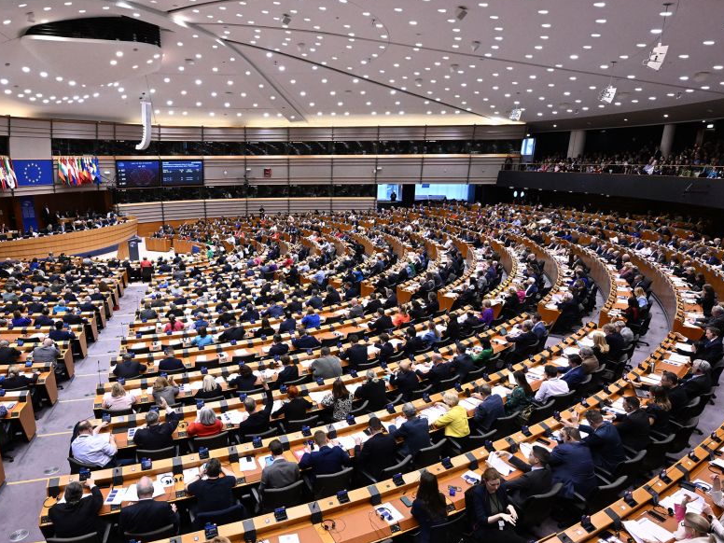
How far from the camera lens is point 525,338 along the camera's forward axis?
1115 cm

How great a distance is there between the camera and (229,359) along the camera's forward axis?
36.5 ft

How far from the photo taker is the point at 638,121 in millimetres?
33214

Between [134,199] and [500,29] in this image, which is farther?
[134,199]

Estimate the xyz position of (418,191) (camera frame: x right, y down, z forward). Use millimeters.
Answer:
(4449, -6690, 45861)

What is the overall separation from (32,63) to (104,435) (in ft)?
56.7

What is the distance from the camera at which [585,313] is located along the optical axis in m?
15.6

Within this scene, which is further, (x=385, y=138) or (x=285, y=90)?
(x=385, y=138)

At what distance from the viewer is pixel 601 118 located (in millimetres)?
33694

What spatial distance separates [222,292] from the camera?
17709mm

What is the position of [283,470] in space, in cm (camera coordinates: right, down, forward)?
(-96, 239, 596)

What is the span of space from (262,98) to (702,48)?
2116cm

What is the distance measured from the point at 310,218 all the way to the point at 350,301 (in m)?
22.0

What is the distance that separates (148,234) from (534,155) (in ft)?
102

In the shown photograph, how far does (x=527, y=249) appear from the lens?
79.2ft

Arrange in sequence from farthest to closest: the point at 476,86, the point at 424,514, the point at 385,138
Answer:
the point at 385,138
the point at 476,86
the point at 424,514

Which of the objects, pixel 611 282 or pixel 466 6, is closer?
pixel 466 6

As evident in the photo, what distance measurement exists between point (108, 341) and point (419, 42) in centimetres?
1341

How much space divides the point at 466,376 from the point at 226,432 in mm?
4899

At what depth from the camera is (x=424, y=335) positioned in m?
11.7

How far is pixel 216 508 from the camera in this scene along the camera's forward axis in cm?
552

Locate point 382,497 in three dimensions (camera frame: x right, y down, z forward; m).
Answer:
(0.21, 2.64, 5.94)

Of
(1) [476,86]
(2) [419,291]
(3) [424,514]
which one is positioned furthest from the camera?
(1) [476,86]
